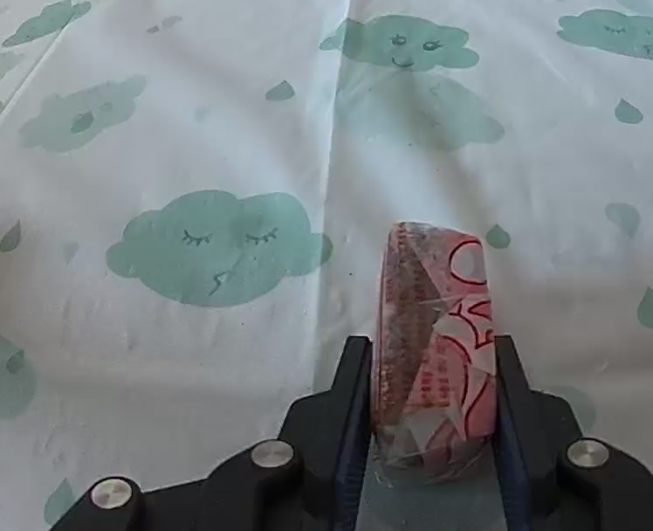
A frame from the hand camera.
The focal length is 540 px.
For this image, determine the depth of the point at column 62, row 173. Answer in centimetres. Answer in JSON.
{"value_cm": 19.6}
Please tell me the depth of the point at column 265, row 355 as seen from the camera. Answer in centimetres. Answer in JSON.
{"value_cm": 14.0}
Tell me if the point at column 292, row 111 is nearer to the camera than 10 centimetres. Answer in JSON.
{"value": false}
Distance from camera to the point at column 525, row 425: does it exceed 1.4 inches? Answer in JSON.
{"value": true}
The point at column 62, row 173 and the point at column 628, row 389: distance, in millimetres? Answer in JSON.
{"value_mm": 209}
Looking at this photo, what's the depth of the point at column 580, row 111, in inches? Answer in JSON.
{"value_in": 6.8}
